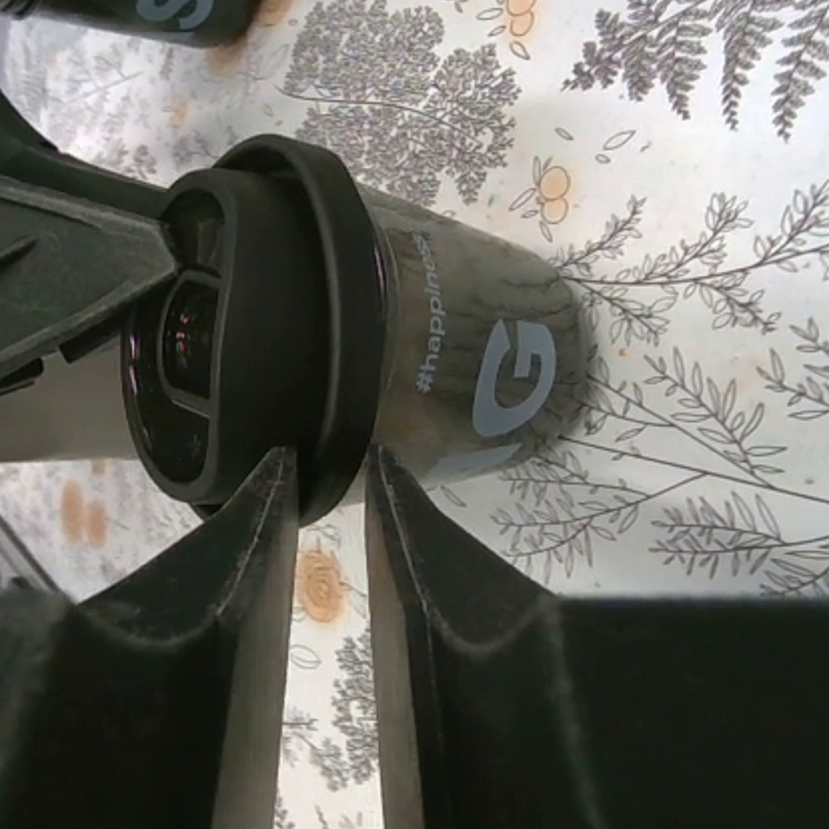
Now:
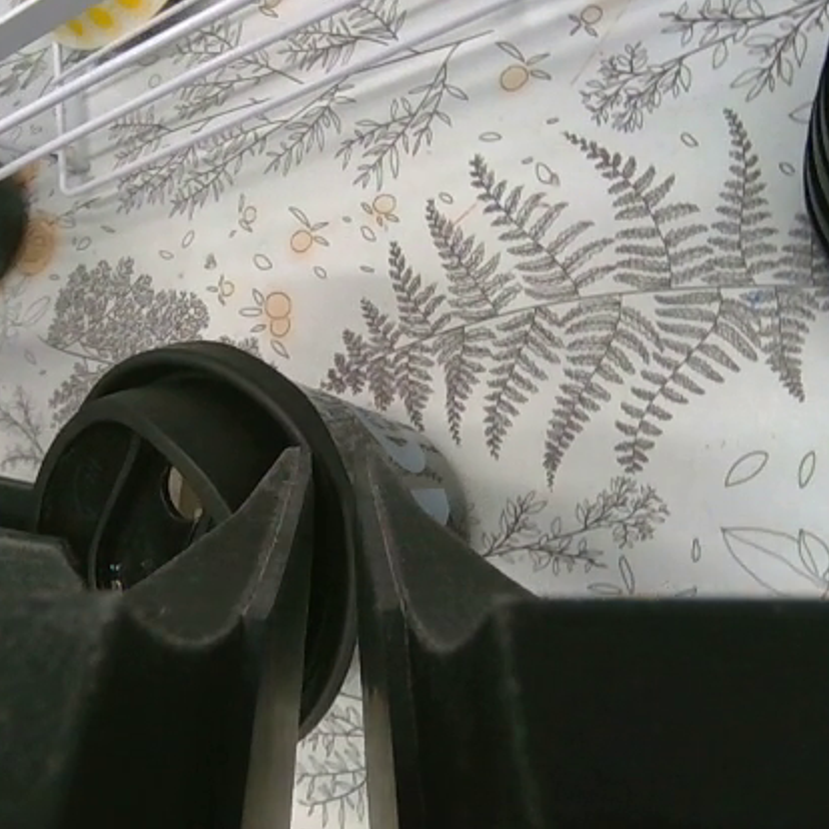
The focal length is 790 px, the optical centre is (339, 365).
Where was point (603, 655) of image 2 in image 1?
on the gripper
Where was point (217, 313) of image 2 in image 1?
[453, 23]
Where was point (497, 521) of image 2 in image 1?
[778, 221]
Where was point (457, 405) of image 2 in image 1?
[737, 79]
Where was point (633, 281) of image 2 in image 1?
out of view
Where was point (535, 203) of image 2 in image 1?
out of view
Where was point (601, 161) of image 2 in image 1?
out of view
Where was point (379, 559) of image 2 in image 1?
on the gripper
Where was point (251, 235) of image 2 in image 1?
out of view
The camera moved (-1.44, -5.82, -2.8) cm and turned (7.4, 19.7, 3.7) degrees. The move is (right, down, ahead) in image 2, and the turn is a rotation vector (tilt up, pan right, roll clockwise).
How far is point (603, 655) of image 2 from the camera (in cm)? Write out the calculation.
Same point in image 1: it moves with the camera, so can't triangulate
Depth by eye: about 3.4 cm
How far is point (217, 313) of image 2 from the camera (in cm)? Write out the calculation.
Same point in image 1: (453, 23)
Lens distortion: small
With the camera's turn undone = (453, 23) rotated by (-7.4, -19.7, -3.7) degrees = (161, 138)
Parallax in y = 138 - 313 = -175 px
Pixels from centre = 138 - 365 = -227 px
Depth = (focal length * move down - pixels from centre * move ahead) / parallax = (790 * (-5.82) - (-227) * (-2.8)) / (-175) = (-4597.8 - 635.6) / (-175) = -5233.4 / (-175) = 29.9 cm
